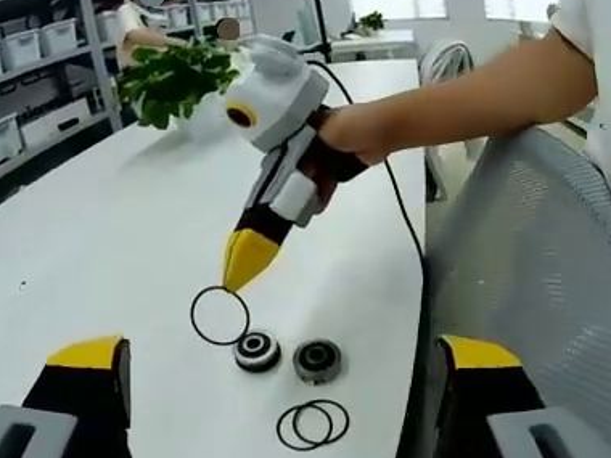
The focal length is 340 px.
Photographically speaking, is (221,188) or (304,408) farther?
(221,188)

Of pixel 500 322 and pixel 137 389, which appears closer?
pixel 500 322

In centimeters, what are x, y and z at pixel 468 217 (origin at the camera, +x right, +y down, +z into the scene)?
(17.4, -0.8, 33.5)

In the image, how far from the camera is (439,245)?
0.38 m

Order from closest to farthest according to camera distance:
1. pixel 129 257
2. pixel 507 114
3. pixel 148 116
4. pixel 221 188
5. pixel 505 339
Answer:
pixel 505 339, pixel 507 114, pixel 129 257, pixel 221 188, pixel 148 116

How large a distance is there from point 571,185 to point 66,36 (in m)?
2.68

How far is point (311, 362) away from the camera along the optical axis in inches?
10.96

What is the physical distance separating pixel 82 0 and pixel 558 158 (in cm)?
287.4

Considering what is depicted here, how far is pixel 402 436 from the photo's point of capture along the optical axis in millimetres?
229

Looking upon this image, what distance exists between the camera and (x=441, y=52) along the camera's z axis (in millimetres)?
1020

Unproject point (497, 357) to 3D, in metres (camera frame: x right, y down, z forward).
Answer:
(0.062, 0.044, 0.093)

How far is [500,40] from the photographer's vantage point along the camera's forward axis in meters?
4.28

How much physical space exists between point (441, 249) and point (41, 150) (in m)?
2.42

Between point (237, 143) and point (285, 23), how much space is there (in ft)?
17.39

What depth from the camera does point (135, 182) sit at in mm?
723

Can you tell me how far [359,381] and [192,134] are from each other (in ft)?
2.73

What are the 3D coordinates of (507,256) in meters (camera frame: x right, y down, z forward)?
(0.169, 0.027, 0.251)

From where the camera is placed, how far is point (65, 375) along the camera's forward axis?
0.07 metres

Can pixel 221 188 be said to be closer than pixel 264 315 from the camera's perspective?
No

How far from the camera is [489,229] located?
29.2 cm

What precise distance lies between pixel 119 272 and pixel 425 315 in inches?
16.27

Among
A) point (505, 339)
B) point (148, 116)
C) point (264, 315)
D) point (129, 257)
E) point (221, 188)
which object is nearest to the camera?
point (505, 339)

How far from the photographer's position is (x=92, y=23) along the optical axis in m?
1.83
